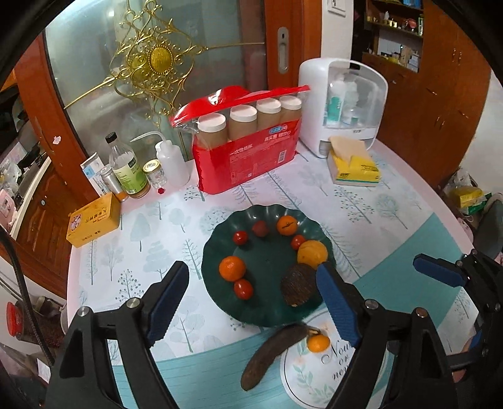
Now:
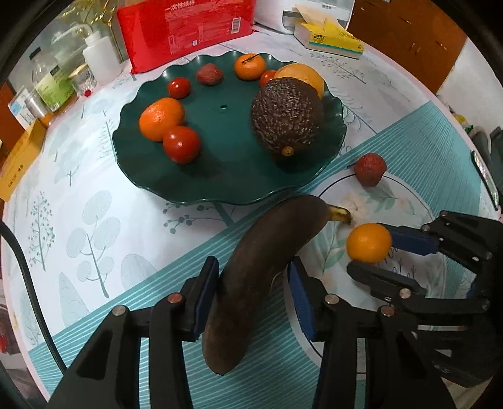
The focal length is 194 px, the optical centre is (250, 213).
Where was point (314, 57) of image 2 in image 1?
[337, 196]
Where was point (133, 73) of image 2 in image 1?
[201, 189]
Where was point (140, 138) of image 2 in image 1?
[220, 277]
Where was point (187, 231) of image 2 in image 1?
[241, 330]
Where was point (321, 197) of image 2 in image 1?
[308, 323]
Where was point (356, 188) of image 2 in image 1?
[330, 318]
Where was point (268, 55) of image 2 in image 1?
[301, 212]
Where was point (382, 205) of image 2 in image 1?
hidden
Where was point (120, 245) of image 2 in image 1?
[204, 330]
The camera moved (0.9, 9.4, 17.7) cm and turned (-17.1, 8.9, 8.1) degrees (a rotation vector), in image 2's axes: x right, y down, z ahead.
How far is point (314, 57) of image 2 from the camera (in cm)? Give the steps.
Match in image 1: (337, 196)
Lens distortion: too large to triangulate
Estimated depth ≈ 26.3 cm
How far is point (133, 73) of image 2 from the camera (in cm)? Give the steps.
Match in image 1: (201, 189)
Lens distortion: too large to triangulate
Estimated depth ≈ 24.5 cm
